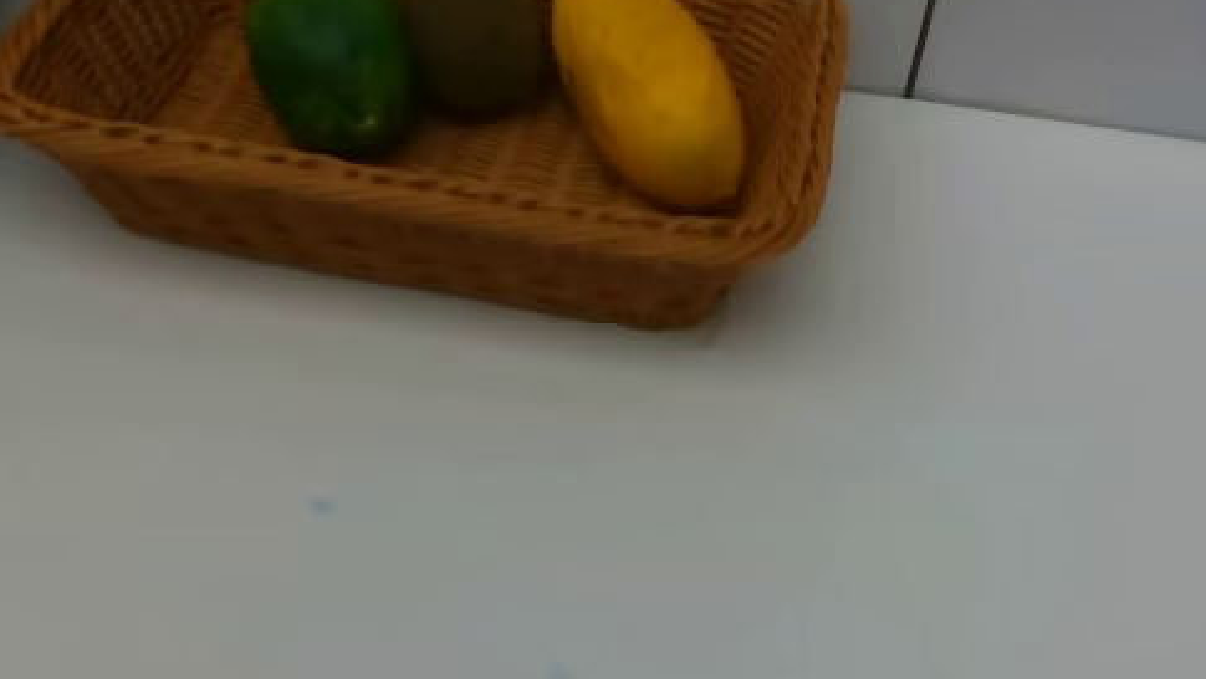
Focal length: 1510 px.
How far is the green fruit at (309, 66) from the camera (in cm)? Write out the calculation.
True size ≈ 5.7 cm
Opposite edges: (259, 80), (403, 43)
Size in the image = √((403 − 259)² + (80 − 43)²) = 149 px
Depth = focal length × true size ÷ size in the image = 1510 × 5.7 ÷ 149 = 57.8 cm
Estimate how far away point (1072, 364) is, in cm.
57.2
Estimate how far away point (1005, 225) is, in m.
0.627
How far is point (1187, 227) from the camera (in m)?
0.635
